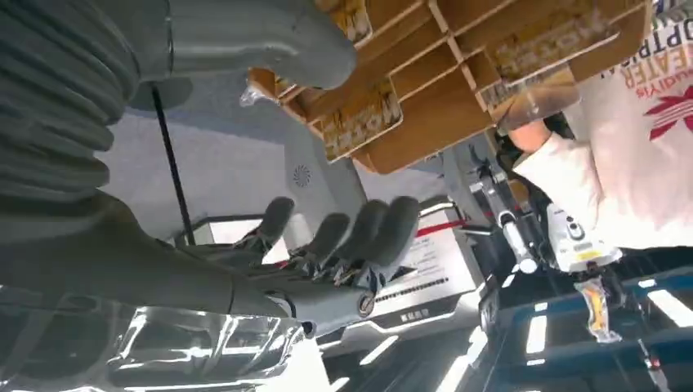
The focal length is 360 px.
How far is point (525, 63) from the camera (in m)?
0.191
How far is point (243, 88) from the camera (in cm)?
172.0
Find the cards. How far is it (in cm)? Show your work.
Pixel: (357, 124)
Edges: (323, 141), (396, 97)
Span in pixels = sqrt((396 - 323)^2 + (141 - 97)^2) = 85 px
True span: about 5.4 cm
Distance = focal length * true span / span in pixels = 360 * 5.4 / 85 = 22.9 cm
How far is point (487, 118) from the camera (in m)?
0.261
